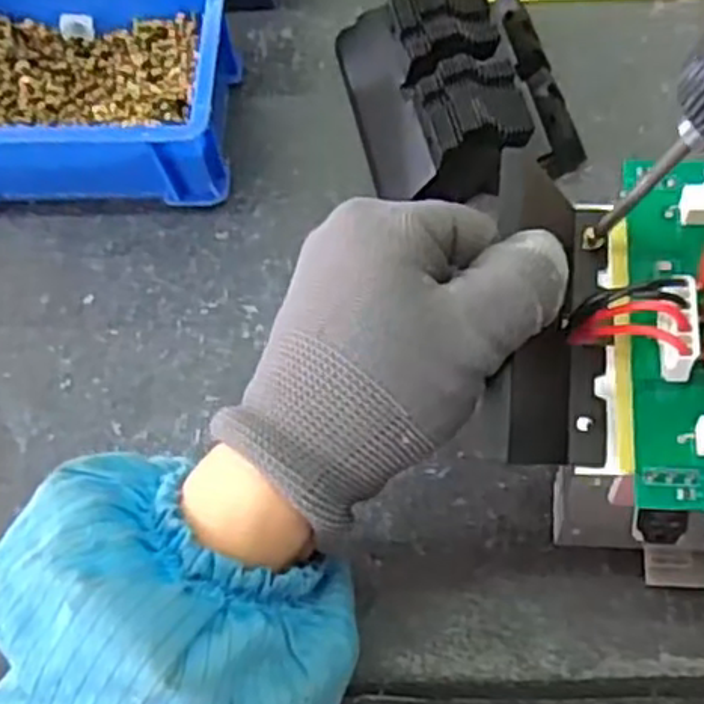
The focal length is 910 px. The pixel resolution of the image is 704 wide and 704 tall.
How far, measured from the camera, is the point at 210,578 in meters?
0.25

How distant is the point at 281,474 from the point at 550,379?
0.313 feet

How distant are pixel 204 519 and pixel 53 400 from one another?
17.5 cm

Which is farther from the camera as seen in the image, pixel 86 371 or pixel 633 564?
pixel 86 371

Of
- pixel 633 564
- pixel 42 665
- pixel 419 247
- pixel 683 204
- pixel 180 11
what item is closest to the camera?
pixel 42 665

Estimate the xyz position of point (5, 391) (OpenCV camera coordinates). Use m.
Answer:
(-0.150, 0.018, 0.407)

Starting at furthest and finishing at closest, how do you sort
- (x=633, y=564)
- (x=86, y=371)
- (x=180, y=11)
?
(x=180, y=11)
(x=86, y=371)
(x=633, y=564)

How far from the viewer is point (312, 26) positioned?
0.49 meters

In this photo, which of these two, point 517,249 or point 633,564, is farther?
point 633,564

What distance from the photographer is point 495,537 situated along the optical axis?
35.8cm

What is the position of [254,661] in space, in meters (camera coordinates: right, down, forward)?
(-0.026, 0.083, 0.243)

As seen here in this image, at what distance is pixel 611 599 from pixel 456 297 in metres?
0.15

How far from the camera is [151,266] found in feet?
1.42

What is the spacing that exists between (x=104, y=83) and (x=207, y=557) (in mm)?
289

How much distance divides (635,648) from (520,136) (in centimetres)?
22.4

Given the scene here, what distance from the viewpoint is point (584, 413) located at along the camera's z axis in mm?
285

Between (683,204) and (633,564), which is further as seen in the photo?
(633,564)

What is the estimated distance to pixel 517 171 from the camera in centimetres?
30.8

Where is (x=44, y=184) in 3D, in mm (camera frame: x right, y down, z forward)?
(-144, -78, 445)

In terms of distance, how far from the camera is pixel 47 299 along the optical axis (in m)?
0.43

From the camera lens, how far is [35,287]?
43.1 centimetres

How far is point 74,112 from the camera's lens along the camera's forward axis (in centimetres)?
45.0

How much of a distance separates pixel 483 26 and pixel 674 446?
0.822 feet
